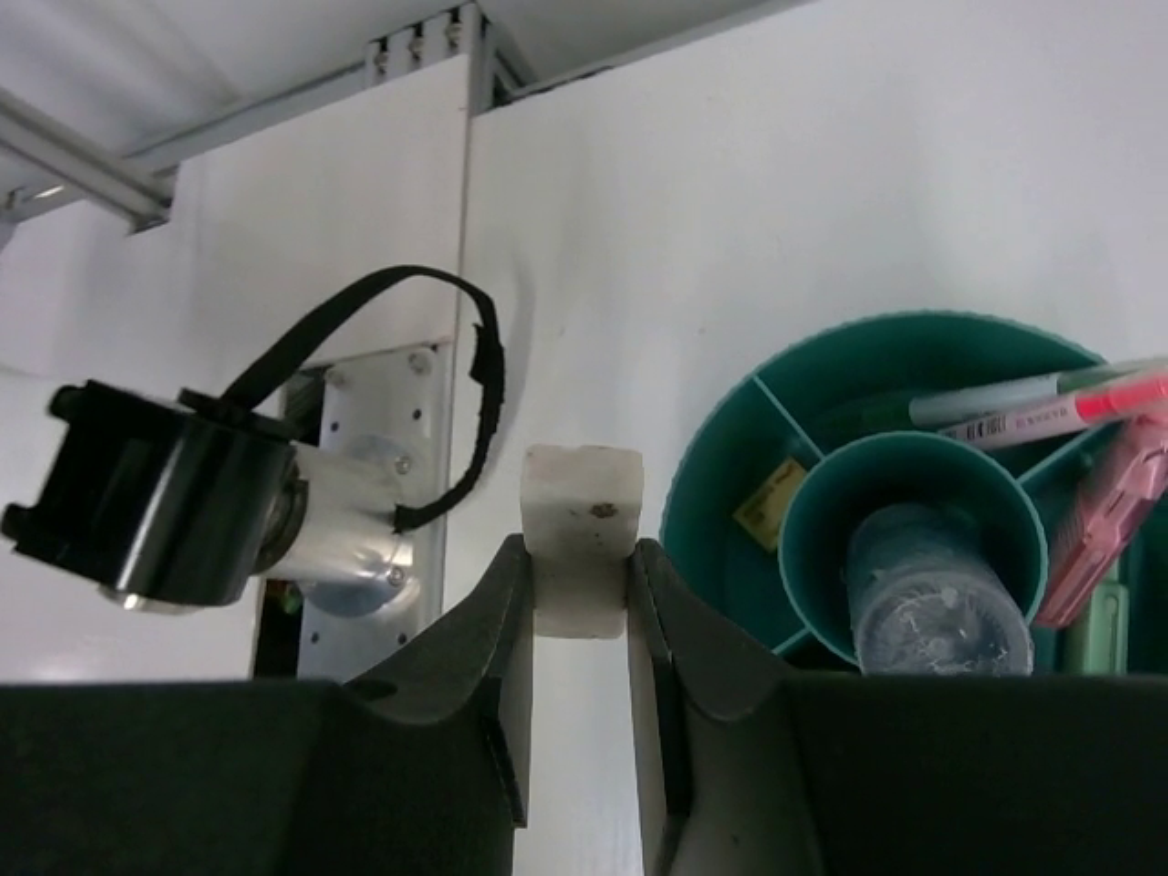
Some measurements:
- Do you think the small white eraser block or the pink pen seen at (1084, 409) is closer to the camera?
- Comparing the small white eraser block and the pink pen seen at (1084, 409), the smaller distance from the camera belongs to the small white eraser block.
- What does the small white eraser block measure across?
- To grasp the small white eraser block, the gripper must open about 2.0 cm.
